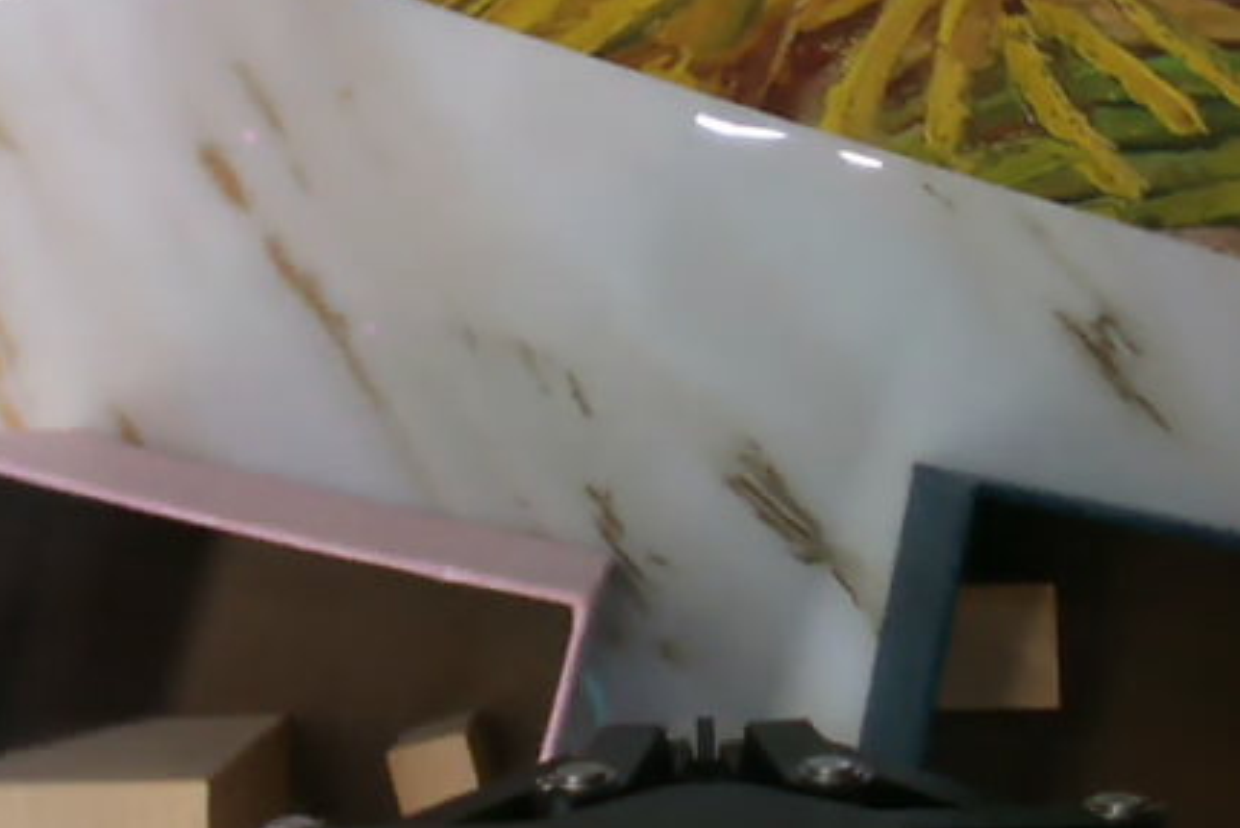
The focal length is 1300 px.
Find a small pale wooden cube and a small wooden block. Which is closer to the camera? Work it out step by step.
Small pale wooden cube: pixel (102, 823), depth ≈ 27.4 cm
Small wooden block: pixel (999, 676), depth ≈ 31.2 cm
Compare the depths: 27.4 < 31.2
Closer: small pale wooden cube
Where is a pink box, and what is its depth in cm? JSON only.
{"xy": [116, 584], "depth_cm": 33.3}
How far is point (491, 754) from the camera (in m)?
0.336
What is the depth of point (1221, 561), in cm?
34.4
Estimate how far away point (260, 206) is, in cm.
33.7
